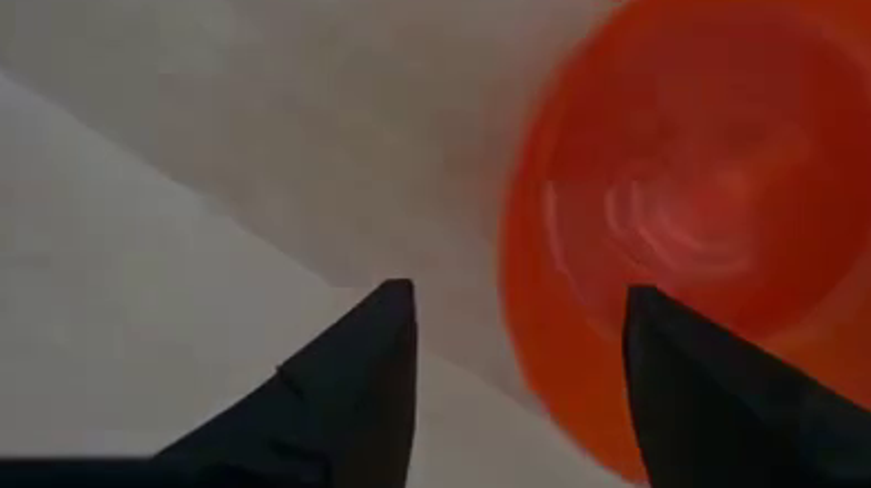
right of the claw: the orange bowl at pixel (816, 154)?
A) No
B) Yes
B

